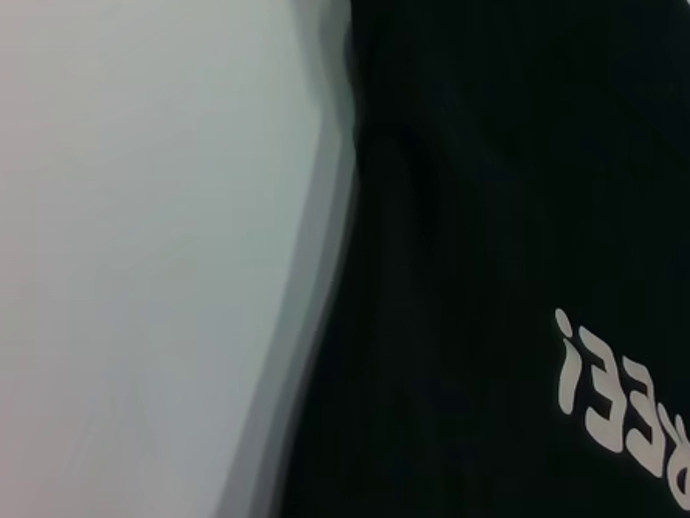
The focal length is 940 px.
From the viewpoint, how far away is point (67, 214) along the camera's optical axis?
21.1 cm

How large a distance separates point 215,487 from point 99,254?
6.0cm

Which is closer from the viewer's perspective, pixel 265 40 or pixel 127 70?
pixel 127 70

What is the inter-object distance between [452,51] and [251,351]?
7.79 inches

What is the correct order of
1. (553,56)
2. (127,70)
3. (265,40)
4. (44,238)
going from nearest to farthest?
(44,238), (127,70), (265,40), (553,56)

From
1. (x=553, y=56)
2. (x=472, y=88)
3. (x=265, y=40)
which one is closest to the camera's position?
(x=265, y=40)

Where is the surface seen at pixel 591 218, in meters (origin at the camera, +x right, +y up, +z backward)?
(0.123, 0.020, -0.467)

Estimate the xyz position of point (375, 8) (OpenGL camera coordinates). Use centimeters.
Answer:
(1.1, 9.0, -33.8)

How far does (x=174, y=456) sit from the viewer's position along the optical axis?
21.2 centimetres

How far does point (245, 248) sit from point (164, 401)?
55 millimetres

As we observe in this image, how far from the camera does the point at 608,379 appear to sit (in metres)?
0.42

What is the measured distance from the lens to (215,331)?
0.772 feet

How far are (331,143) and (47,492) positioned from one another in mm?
155

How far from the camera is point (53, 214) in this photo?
208 mm

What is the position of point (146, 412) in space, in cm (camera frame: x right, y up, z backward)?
(-4.4, -3.4, -21.0)

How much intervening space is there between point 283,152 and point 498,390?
12.0cm

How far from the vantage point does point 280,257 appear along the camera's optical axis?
265 mm

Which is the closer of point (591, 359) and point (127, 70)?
point (127, 70)

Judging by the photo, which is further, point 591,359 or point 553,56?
point 553,56

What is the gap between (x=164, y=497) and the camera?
20.7 centimetres

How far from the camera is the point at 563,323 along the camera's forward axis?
400mm

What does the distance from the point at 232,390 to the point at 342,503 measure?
4.2 cm

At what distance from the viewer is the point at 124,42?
243 mm
